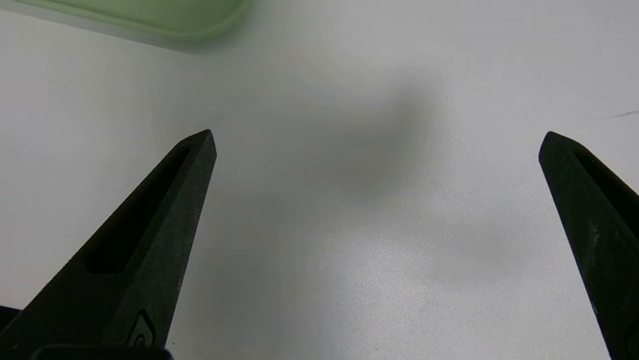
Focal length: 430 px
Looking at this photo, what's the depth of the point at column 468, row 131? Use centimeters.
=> 21.1 cm.
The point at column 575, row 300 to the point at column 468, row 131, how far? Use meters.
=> 0.103 m.
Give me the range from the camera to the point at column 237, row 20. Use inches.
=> 8.2 in.
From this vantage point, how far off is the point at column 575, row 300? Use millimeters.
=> 213 mm.
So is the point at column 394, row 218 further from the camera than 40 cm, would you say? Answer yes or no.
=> No.
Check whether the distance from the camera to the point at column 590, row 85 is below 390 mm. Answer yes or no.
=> Yes.
